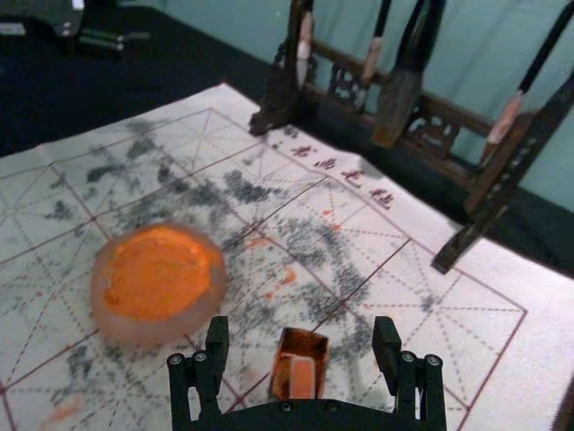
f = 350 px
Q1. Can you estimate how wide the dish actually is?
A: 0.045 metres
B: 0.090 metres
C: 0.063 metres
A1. B: 0.090 metres

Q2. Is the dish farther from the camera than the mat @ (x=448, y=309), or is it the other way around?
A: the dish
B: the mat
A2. B: the mat

